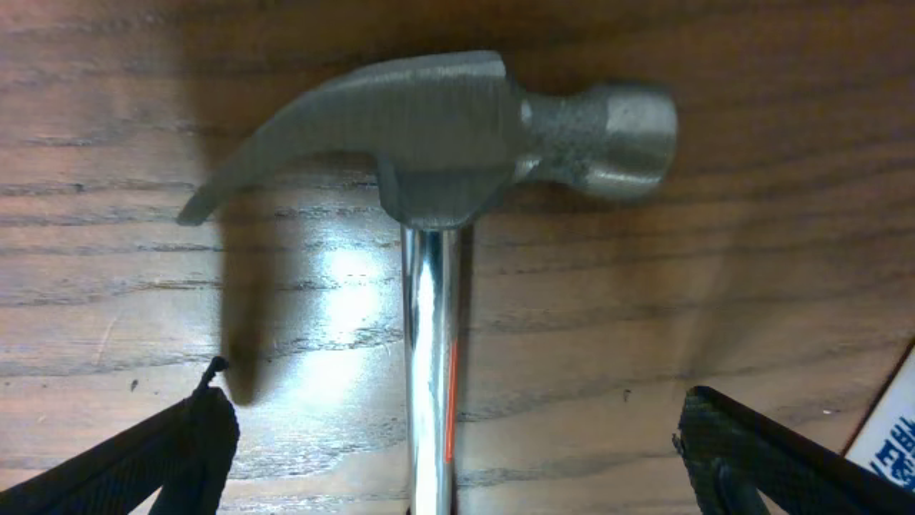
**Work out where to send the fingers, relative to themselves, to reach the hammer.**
2 millimeters to the right, 60 millimeters up and 11 millimeters back, gripper frame.

